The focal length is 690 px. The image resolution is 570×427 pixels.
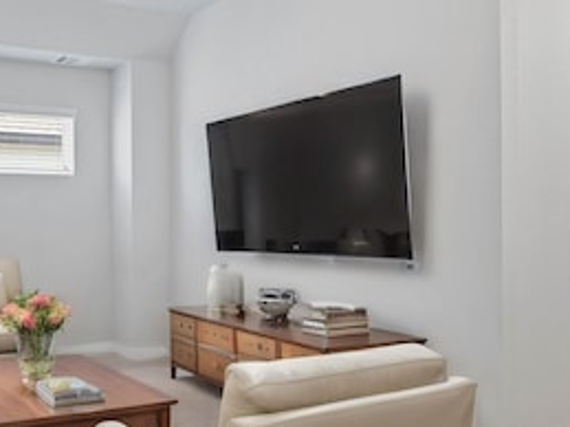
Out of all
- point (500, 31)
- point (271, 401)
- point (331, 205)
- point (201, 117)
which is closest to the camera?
point (271, 401)

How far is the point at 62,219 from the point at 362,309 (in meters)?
3.07

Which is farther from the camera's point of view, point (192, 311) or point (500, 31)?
point (192, 311)

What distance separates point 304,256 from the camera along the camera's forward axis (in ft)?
15.4

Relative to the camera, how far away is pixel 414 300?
13.0 feet

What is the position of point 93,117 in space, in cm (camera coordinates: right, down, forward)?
(-175, -88, 613)

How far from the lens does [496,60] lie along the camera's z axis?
359 cm

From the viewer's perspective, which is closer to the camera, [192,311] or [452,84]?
[452,84]

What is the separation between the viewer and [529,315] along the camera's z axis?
148 inches

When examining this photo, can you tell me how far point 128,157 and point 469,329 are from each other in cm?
331

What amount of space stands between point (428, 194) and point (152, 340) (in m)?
3.02

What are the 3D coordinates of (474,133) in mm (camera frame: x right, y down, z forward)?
(893, -394, 3687)

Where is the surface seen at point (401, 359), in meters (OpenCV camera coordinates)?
(0.27, 0.36, 1.77)

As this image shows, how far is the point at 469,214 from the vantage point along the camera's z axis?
3.71 meters

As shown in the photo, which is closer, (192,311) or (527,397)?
(527,397)

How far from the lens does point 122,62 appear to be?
19.2ft

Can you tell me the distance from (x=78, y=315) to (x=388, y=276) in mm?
3107

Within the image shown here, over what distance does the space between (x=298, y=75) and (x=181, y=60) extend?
160cm

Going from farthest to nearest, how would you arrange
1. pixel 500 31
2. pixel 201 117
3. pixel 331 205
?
pixel 201 117 → pixel 331 205 → pixel 500 31

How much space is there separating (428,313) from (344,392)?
7.64 ft

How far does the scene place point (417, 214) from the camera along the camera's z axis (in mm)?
3951

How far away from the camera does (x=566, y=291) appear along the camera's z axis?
13.1 ft

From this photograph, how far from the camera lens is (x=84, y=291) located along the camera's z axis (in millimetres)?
6020
